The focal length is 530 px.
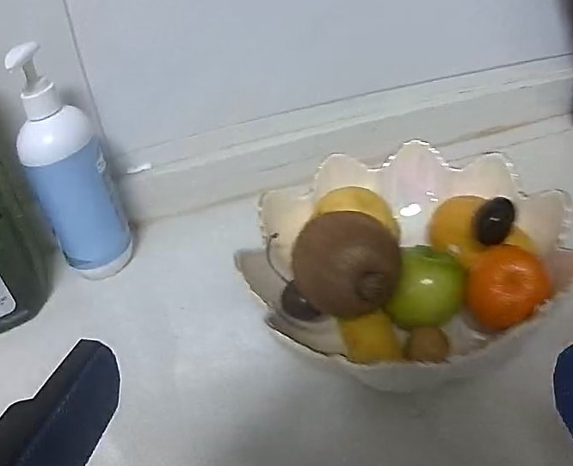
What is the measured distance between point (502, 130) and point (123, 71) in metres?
0.359

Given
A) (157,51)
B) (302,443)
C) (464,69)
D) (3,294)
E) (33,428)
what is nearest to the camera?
(33,428)

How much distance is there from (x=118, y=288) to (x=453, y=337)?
24.9cm

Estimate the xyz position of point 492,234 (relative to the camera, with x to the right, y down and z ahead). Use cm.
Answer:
(11.6, 0.2, 28.2)

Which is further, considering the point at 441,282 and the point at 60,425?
the point at 441,282

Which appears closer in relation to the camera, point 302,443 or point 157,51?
point 302,443

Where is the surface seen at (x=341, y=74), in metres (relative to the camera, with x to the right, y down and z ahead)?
(0.046, -0.136, 0.439)

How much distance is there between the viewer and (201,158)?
44.6cm

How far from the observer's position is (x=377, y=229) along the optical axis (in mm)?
267

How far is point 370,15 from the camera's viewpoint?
41.2 centimetres

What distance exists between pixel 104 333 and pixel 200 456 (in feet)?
0.427

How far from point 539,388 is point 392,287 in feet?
0.345

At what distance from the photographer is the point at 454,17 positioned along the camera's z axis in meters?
0.429

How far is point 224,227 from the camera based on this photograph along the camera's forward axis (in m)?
0.436

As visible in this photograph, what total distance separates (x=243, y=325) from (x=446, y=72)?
0.973 feet

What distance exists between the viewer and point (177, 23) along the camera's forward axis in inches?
15.03

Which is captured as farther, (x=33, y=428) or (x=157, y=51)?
(x=157, y=51)

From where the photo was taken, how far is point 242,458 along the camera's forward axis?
0.266 m

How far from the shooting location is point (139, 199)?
44.5 cm

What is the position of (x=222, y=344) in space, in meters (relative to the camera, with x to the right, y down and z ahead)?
(-0.042, 0.072, 0.336)

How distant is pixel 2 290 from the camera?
350 mm

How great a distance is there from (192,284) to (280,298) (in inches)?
4.15

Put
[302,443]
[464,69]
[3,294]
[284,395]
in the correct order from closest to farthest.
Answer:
[302,443], [284,395], [3,294], [464,69]
